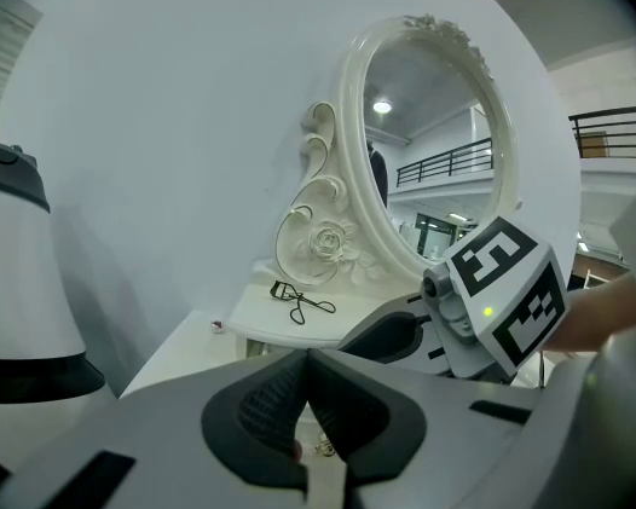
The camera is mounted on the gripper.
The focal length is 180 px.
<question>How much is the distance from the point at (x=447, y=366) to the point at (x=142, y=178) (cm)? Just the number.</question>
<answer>51.6</answer>
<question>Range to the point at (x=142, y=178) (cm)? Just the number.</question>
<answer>25.9</answer>
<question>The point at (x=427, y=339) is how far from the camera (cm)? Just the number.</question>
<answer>12.6</answer>
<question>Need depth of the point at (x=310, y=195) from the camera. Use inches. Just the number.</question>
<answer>11.6</answer>
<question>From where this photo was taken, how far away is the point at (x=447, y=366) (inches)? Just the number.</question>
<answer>3.8</answer>
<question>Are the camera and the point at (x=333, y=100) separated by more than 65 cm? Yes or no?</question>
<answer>No.</answer>
